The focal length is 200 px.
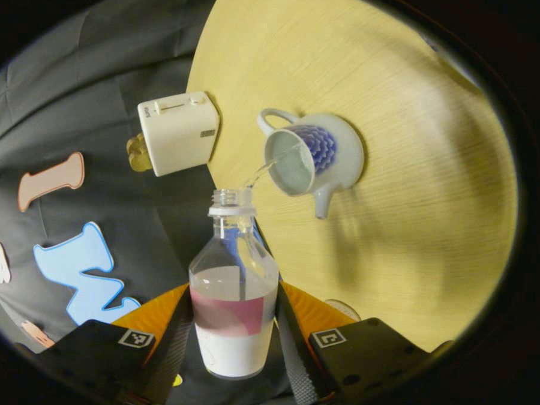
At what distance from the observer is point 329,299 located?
0.983 feet

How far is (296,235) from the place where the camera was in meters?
0.340

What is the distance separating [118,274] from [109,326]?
0.484 meters

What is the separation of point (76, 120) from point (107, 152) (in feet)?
0.577

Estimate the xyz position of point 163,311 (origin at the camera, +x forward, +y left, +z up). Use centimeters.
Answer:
(8.5, 6.0, -7.6)

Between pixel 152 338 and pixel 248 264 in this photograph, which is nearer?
pixel 152 338

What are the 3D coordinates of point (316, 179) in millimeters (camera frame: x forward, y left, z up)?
(154, -39, 21)

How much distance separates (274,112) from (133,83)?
1.615 feet

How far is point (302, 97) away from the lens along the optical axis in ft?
0.663

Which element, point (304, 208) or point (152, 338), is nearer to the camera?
point (152, 338)

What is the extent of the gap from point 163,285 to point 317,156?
0.525 m

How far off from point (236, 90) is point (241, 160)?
0.170 metres

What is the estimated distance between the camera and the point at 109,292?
0.335 m

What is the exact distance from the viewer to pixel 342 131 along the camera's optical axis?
0.157 meters

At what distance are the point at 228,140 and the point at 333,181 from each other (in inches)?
12.41

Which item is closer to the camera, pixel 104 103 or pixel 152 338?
pixel 152 338

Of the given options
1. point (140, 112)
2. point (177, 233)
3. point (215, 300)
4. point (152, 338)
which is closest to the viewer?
point (152, 338)

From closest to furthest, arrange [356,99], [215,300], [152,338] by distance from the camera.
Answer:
[152,338] → [215,300] → [356,99]

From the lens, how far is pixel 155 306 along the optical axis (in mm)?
88

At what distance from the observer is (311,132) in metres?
0.150

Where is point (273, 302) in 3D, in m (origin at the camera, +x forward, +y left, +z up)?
(0.114, -0.006, -0.076)

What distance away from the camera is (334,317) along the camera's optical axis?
0.089 meters

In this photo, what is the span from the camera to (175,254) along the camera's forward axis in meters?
0.465
